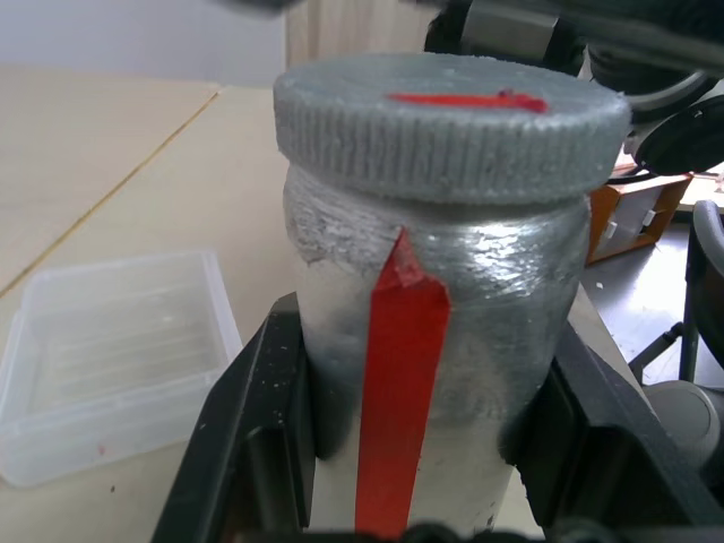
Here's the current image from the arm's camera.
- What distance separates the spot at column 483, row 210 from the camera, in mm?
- 53 millimetres
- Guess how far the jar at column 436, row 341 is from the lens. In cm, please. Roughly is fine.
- 6 centimetres
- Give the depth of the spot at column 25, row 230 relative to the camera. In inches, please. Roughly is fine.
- 12 inches
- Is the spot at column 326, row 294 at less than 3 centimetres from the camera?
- no
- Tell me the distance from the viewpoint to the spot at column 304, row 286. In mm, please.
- 65 millimetres
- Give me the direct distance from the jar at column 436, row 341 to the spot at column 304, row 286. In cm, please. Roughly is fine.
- 2 centimetres
